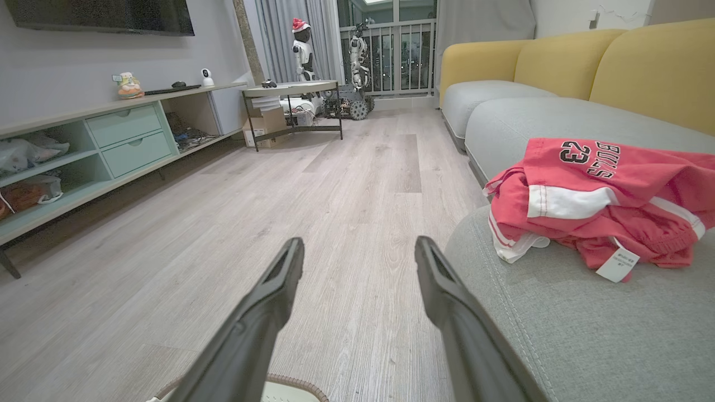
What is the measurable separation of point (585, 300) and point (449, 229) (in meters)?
0.803

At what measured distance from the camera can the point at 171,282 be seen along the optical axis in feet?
3.069

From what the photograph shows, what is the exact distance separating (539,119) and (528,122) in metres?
0.049

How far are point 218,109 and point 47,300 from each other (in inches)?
62.84

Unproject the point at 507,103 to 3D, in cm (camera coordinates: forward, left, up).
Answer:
(137.2, -74.0, 48.6)

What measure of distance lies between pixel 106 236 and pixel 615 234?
68.79 inches

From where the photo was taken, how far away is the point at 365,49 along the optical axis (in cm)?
324.0

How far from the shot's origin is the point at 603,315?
0.901 feet

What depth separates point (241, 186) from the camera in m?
1.671

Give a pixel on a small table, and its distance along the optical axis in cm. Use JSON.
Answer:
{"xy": [290, 92], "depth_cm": 220.9}

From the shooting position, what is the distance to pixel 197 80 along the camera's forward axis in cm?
239.2

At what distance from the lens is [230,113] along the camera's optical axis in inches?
88.97

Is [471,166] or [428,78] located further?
[428,78]

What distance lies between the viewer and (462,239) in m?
0.480

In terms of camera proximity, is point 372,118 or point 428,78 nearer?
point 372,118

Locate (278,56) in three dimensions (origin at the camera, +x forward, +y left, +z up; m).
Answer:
(3.584, 1.013, 1.875)

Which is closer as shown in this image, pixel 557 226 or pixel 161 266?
pixel 557 226

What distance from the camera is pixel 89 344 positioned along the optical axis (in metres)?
0.734
